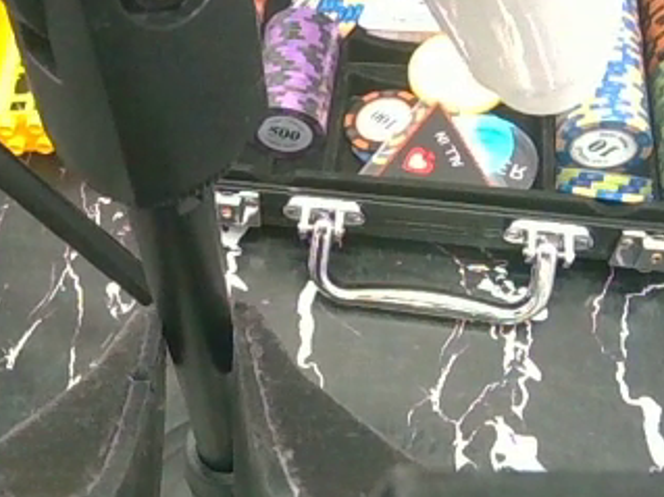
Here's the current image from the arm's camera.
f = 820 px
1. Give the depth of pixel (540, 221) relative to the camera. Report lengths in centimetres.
36.0
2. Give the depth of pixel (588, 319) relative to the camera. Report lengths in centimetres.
37.7
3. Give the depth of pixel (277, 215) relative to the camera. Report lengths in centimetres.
37.6
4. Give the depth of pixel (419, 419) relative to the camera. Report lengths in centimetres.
35.2
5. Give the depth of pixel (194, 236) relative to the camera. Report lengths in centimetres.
11.1
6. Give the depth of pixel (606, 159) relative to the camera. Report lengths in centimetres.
39.1
